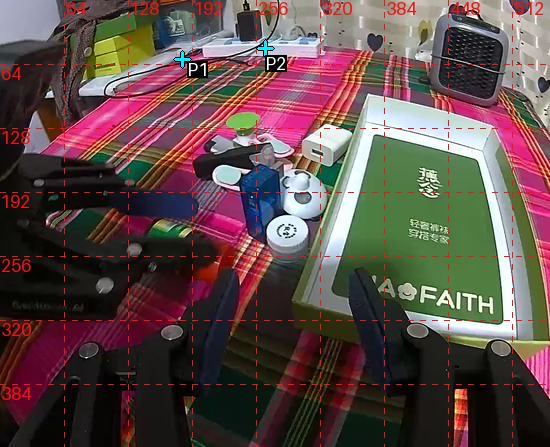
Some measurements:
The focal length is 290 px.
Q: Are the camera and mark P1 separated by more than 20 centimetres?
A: yes
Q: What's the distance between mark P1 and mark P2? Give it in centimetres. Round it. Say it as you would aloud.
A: twenty centimetres
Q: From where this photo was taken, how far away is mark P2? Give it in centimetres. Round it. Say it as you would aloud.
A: fifty centimetres
